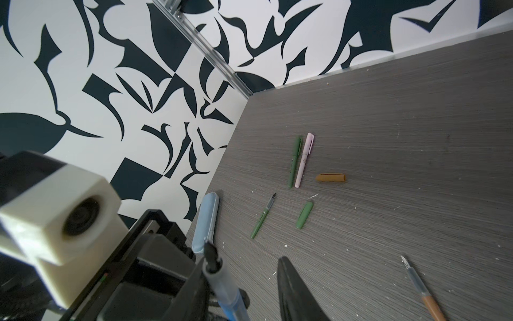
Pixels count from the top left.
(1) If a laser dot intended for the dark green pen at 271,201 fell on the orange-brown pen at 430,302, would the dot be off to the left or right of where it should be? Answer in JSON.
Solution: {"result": "right"}
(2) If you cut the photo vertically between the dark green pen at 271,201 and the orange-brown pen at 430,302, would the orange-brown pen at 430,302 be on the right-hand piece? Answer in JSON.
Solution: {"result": "yes"}
